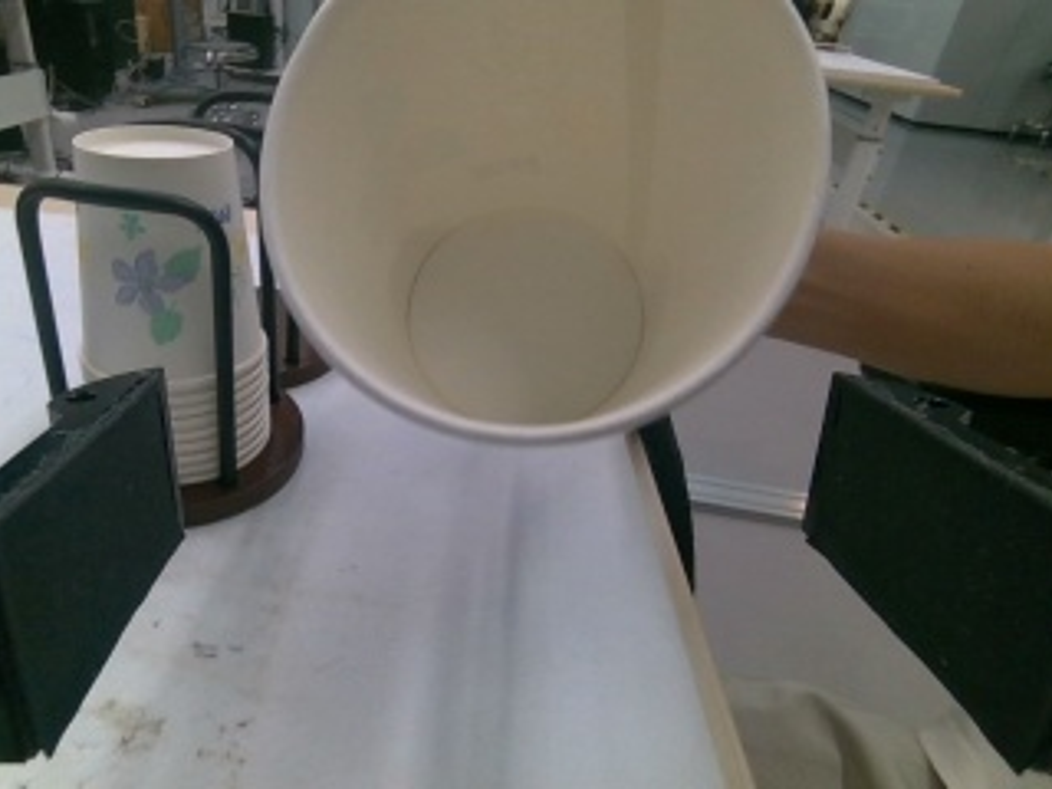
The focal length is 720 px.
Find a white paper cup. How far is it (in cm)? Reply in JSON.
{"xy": [547, 159], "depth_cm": 13.7}
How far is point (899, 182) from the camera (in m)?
3.516
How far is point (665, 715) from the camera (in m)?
0.228
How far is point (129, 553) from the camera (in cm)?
8.3
